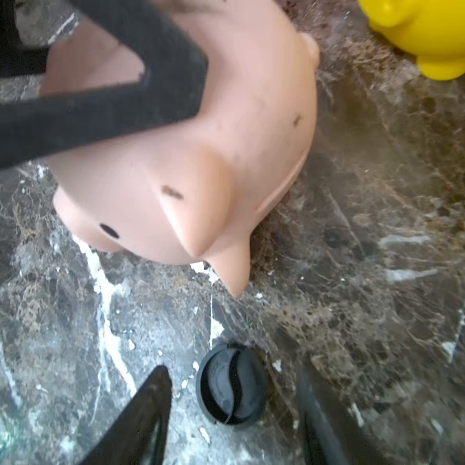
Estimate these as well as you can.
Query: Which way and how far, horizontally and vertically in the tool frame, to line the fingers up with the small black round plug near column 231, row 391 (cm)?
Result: 0.1 cm to the left, 3.9 cm down.
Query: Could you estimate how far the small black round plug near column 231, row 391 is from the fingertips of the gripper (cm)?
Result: 4.5 cm.
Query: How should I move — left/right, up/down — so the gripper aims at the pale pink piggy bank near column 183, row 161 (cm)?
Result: 1.4 cm to the left, 7.2 cm up.
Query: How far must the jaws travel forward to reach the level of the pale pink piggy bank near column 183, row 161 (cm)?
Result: 1.0 cm.
